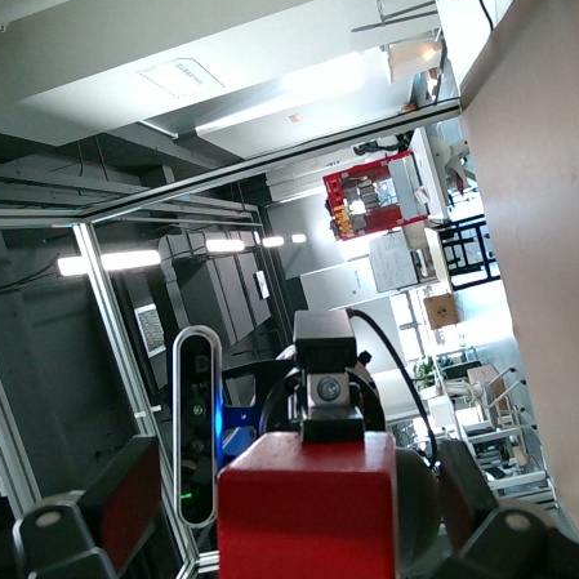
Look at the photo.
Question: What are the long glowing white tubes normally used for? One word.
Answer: Lighting

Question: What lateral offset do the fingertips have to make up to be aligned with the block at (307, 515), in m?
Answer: right by 0.002 m

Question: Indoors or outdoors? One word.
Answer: Indoors

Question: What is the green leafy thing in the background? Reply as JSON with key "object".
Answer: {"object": "plant"}

